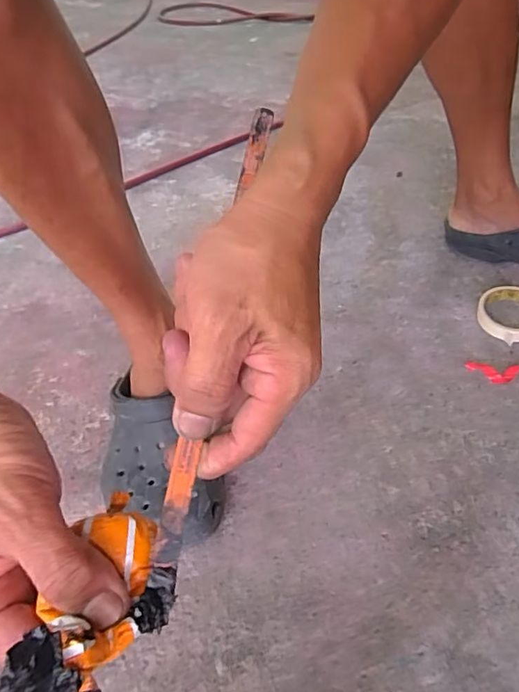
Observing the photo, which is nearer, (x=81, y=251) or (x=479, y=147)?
(x=81, y=251)

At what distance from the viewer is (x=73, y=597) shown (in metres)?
0.24

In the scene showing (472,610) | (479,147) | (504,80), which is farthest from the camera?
(479,147)

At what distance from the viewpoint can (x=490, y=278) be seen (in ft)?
2.37

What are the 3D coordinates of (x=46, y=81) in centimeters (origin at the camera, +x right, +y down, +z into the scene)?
(-14.2, -18.3, 38.7)

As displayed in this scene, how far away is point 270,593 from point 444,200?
2.362ft

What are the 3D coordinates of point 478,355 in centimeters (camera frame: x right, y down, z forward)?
(28.2, 1.2, 62.7)

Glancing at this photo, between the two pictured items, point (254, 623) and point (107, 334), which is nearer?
point (254, 623)

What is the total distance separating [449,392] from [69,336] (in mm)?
503

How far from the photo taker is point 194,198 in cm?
99.9

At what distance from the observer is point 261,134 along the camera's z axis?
1.132 feet

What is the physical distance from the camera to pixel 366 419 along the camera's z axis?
57.6 centimetres

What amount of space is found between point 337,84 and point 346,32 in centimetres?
2.8

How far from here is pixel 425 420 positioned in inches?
22.27

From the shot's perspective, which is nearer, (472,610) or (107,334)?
(472,610)

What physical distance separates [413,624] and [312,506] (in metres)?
0.14

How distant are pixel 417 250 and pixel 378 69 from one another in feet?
1.90

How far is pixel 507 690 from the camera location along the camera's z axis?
385 millimetres

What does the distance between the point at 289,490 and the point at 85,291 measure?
0.47m

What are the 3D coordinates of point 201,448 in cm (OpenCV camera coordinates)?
(-2.6, 5.1, 27.0)

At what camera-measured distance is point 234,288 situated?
9.18 inches

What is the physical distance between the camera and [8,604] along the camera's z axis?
254 mm

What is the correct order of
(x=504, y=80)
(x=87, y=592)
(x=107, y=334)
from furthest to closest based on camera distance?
(x=107, y=334) → (x=504, y=80) → (x=87, y=592)
